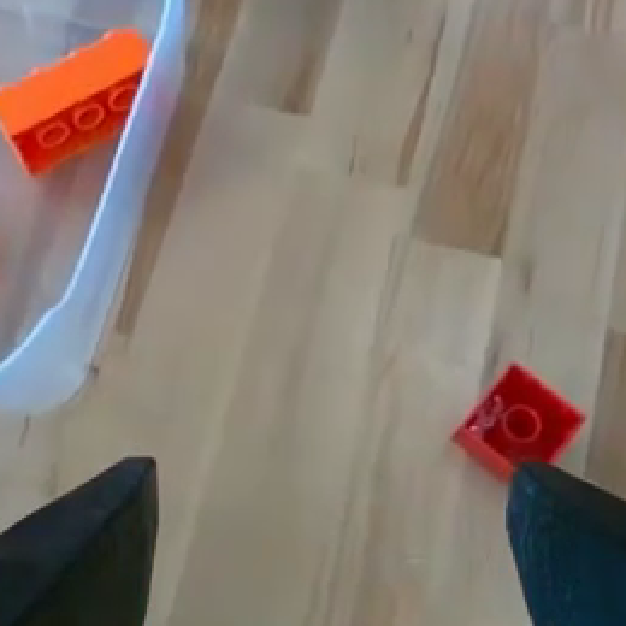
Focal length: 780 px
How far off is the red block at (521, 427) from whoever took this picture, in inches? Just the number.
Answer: 10.9
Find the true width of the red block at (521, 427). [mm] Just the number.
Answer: 32
